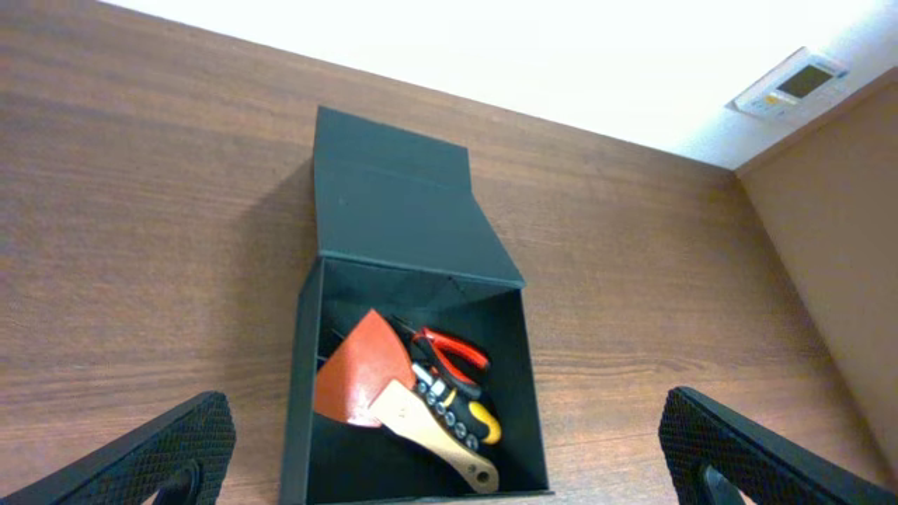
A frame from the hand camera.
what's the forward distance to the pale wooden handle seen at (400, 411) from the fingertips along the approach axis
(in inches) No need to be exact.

8 inches

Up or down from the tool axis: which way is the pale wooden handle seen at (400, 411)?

down

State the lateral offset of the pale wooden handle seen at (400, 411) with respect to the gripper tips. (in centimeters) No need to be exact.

4 centimeters to the left

